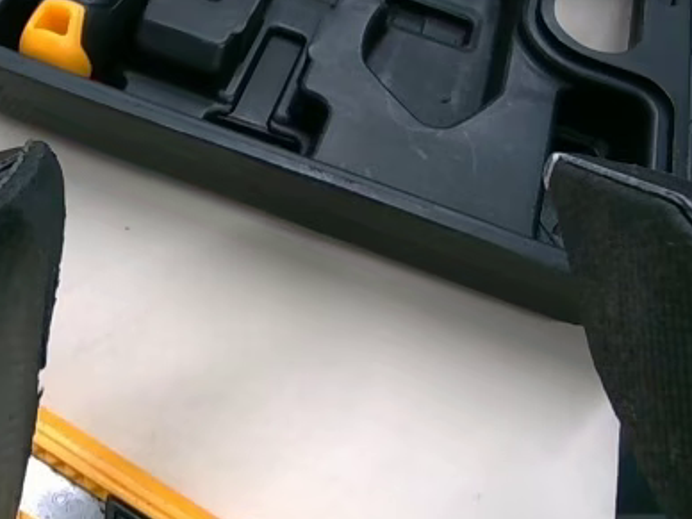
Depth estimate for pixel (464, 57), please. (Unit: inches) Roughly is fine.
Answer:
8 inches
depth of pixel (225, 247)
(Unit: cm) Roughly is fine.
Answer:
18 centimetres
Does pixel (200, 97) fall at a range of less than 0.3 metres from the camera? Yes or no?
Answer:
Yes
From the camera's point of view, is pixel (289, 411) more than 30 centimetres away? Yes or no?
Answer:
No
